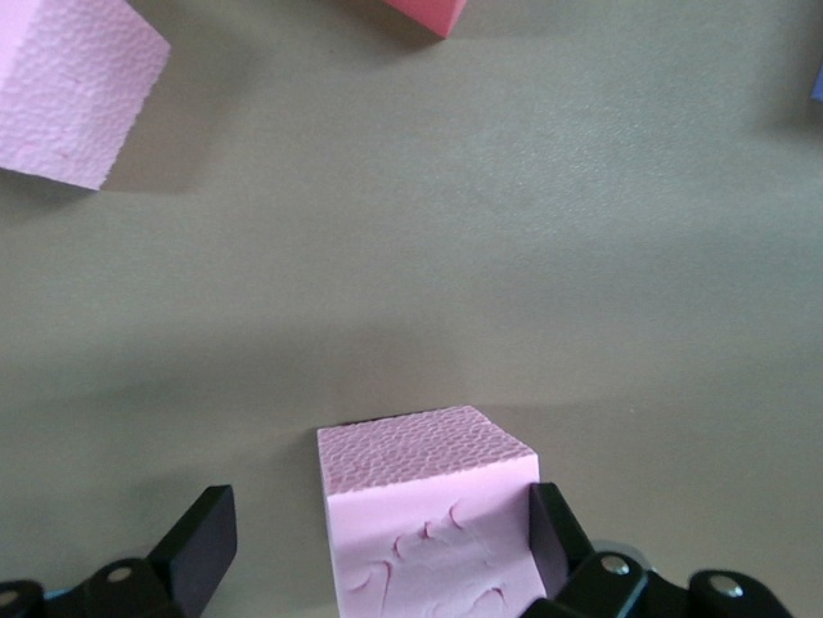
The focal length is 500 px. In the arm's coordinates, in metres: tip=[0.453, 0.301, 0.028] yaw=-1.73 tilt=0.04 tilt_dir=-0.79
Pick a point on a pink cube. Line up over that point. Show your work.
Pink cube: pixel (431, 516)
Where the gripper would land: (381, 492)
Gap right in the picture ≈ 0.015 m
Gap up in the picture ≈ 0.003 m
Picture right, in the arm's axes = (cos(yaw), sin(yaw)) = (cos(-1.73), sin(-1.73)) = (-0.159, -0.987)
Picture up, in the arm's axes = (-sin(yaw), cos(yaw)) = (0.987, -0.159)
Move = gap right * picture right + gap up * picture up = 0.015 * (-0.159, -0.987) + 0.003 * (0.987, -0.159) = (0.001, -0.015) m
Target = tip + move = (0.453, 0.301) + (0.001, -0.015) = (0.454, 0.286) m
Length of the move = sqrt(0.001^2 + (-0.015)^2) = 0.015 m
Lined up before moving (within 0.02 m)? 0.015 < 0.02, so yes
